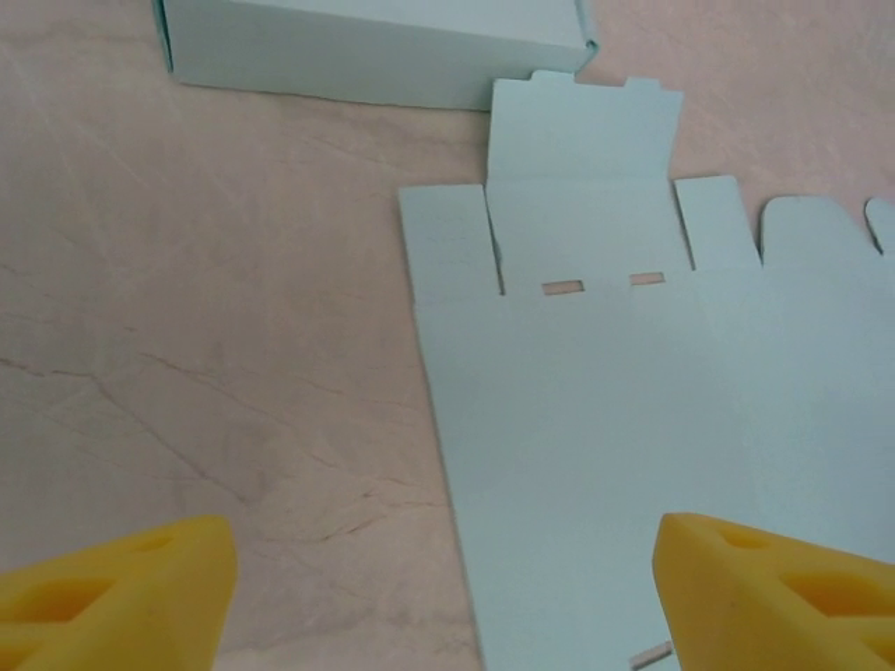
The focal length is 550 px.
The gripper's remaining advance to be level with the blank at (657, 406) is 12.8 cm.
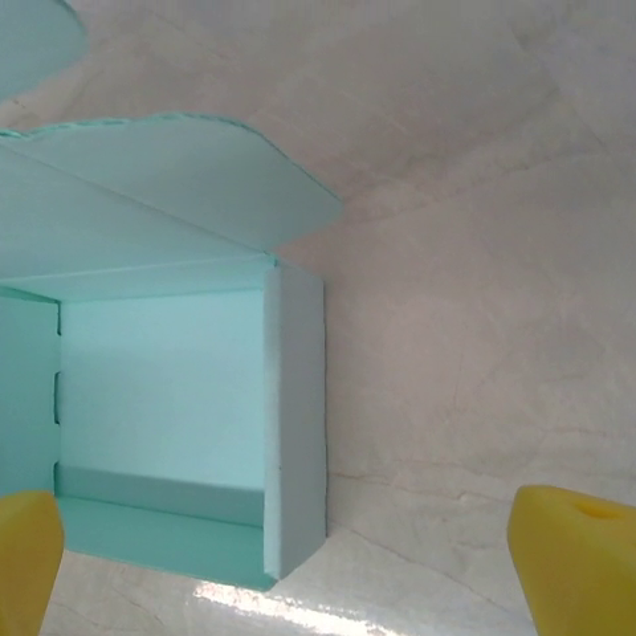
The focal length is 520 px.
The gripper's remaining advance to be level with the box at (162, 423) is 12.3 cm.
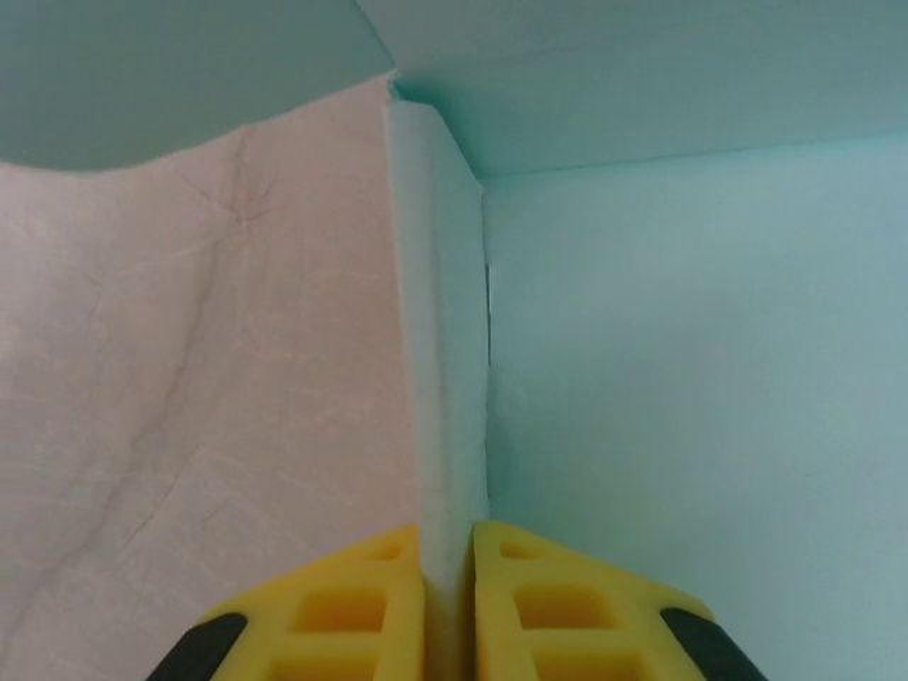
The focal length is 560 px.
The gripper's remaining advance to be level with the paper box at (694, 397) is 1.4 cm.
